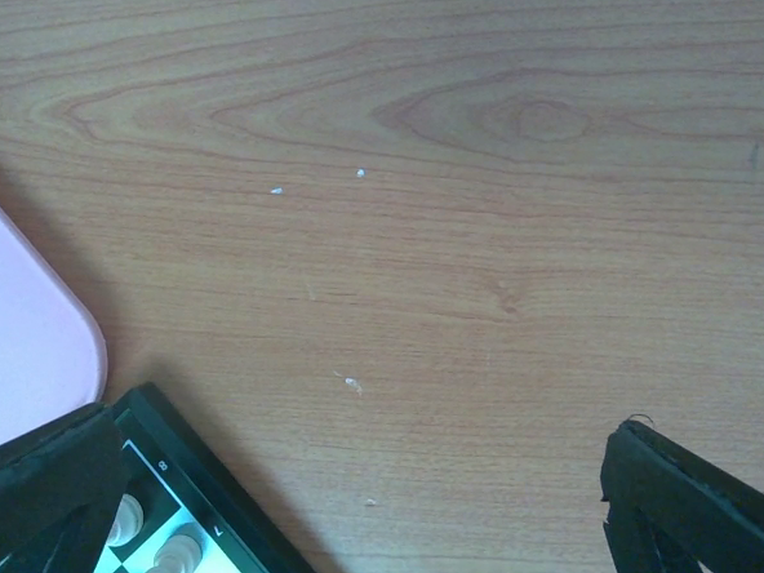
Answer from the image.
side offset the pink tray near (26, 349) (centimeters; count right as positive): -14.6
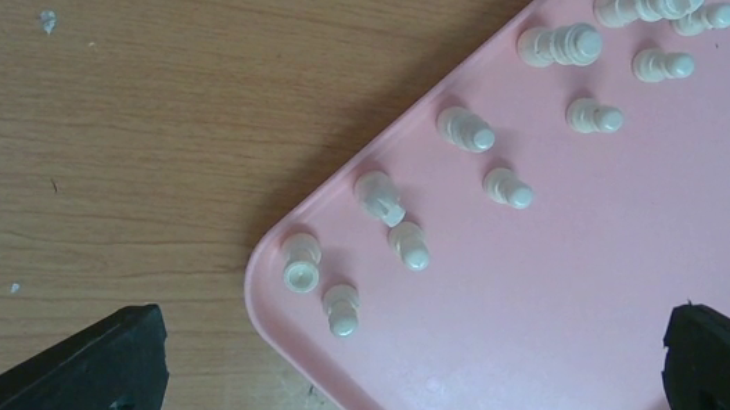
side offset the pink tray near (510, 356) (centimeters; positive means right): 4.7
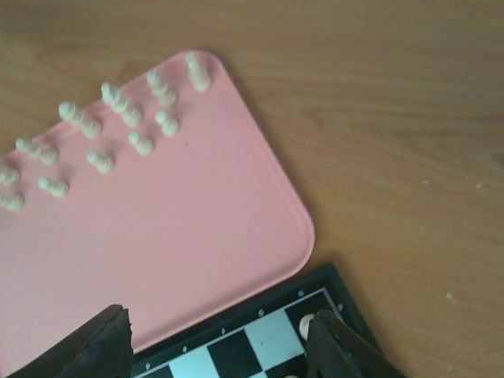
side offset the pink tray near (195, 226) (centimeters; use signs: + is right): -2.4
